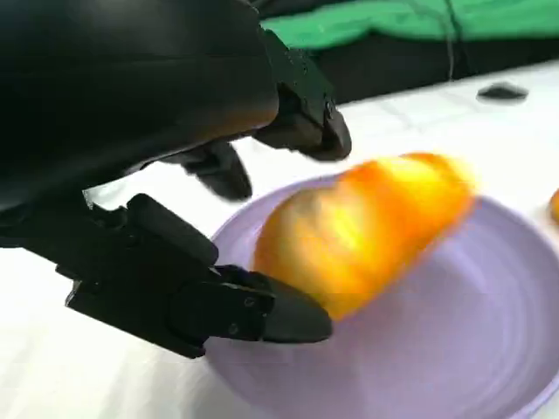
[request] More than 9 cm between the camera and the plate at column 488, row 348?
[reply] Yes
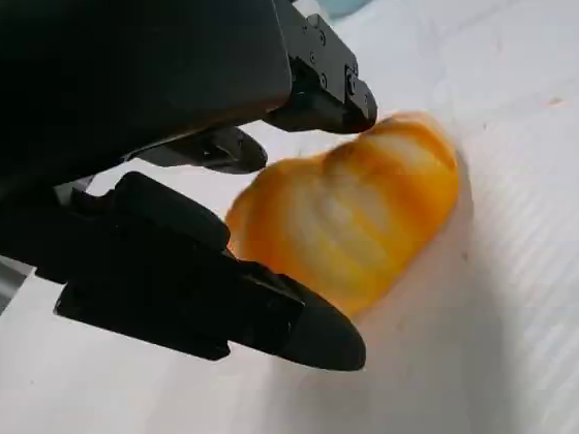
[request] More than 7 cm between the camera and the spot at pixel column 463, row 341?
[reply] Yes
